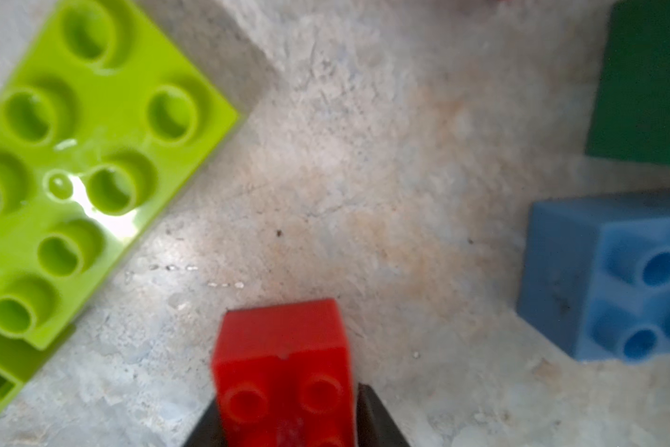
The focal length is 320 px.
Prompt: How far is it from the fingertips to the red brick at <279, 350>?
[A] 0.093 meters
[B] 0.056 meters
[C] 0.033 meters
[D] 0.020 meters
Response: C

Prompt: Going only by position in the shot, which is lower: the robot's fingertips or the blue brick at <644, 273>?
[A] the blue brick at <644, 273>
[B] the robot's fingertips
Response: B

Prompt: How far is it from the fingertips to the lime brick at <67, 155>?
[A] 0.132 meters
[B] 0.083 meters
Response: B

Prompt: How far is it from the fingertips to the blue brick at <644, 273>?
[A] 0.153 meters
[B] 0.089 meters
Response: B

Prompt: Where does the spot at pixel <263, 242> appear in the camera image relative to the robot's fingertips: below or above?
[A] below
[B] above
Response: B

